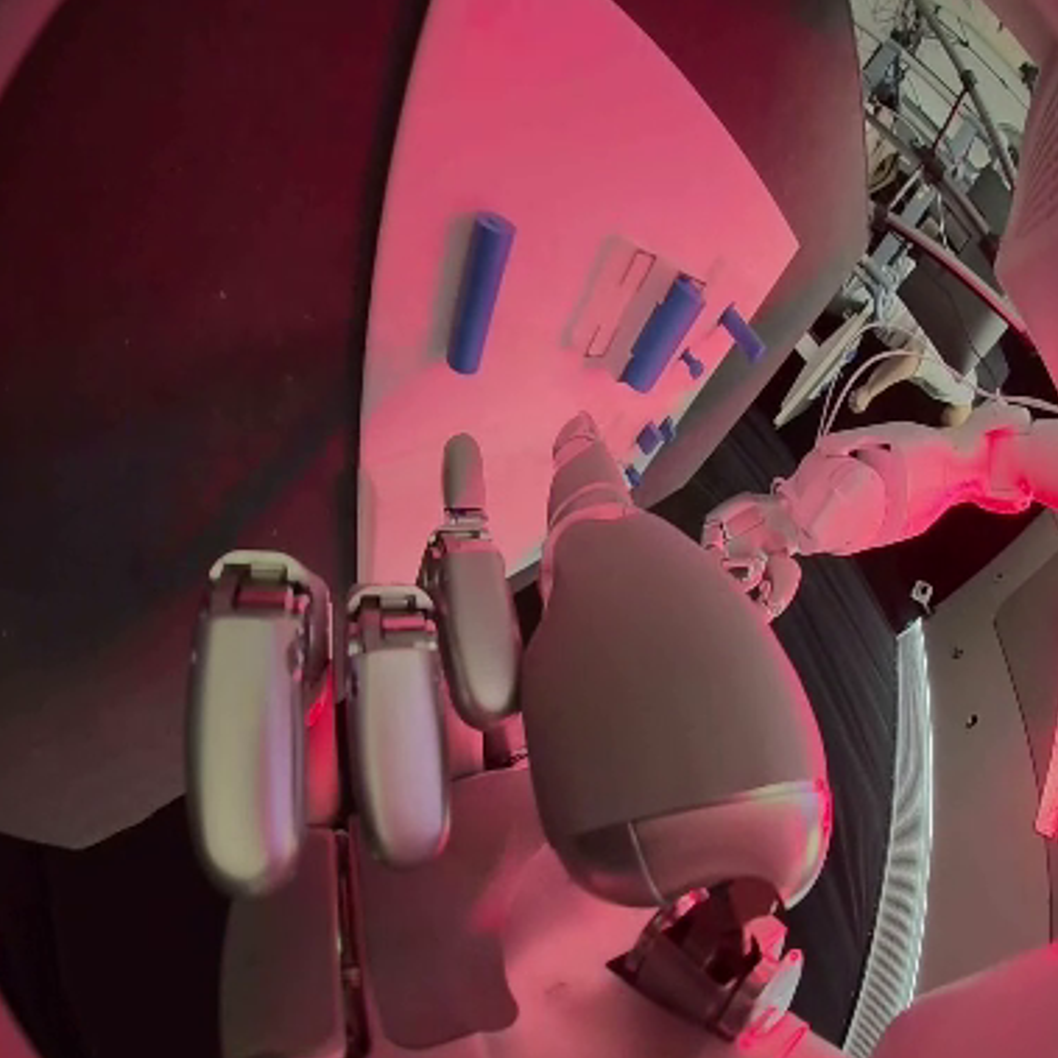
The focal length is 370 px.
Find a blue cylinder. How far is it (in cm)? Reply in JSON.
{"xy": [492, 238], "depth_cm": 10.5}
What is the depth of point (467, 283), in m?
0.12
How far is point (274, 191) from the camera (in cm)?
6.8
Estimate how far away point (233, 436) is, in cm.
10.8
